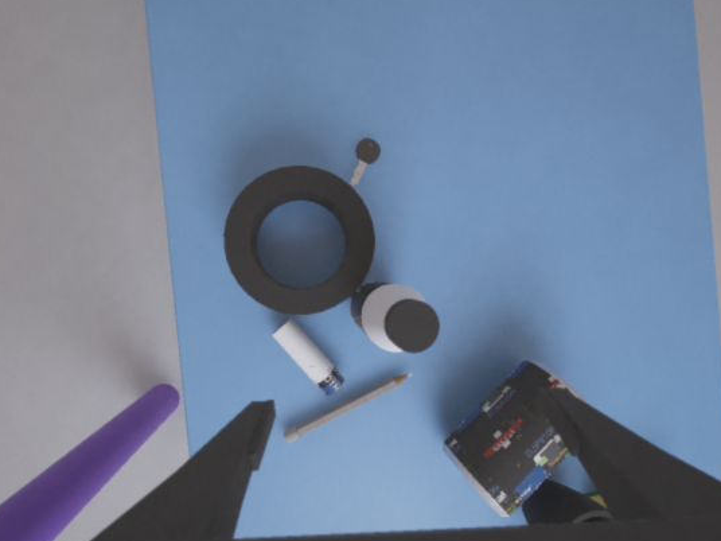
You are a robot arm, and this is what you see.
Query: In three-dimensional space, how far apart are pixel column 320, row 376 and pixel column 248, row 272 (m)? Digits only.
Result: 0.105
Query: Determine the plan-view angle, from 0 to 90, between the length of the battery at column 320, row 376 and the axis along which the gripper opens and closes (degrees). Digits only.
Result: 52
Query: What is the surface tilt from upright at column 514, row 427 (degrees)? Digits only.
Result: 50
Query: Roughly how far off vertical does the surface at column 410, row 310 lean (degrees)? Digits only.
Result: 89
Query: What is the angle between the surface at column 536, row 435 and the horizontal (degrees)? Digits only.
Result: 17
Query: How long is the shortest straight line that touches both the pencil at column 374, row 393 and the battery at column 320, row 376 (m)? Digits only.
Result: 0.014
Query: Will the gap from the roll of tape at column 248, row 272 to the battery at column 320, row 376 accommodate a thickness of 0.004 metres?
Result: yes
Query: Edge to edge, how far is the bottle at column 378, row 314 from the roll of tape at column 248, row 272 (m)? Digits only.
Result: 0.005
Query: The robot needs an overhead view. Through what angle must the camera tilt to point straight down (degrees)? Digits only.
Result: 7
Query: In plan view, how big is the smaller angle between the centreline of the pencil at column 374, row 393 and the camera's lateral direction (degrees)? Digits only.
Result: 25
